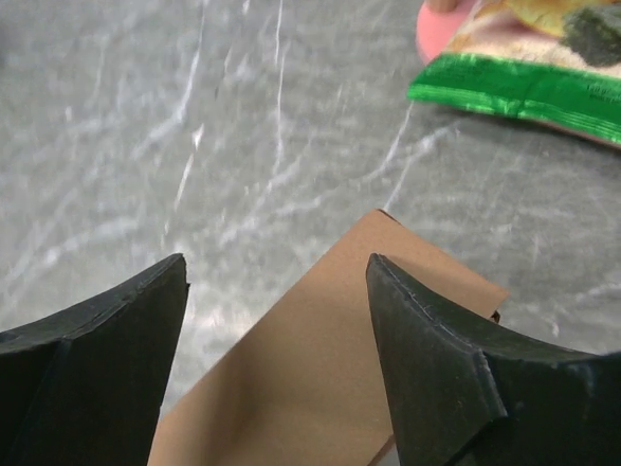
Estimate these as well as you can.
### Compared to the green snack bag near column 534, row 51, does the paper box near column 293, row 400 lie to the left or the right in this wrist-camera image?
left

### Destination is the green snack bag near column 534, row 51. Moving the paper box near column 293, row 400 there: closer to the camera or farther from the camera?
farther

### If the paper box near column 293, row 400 were slid to the green snack bag near column 534, row 51, which way would it move in the image, down or up?
up

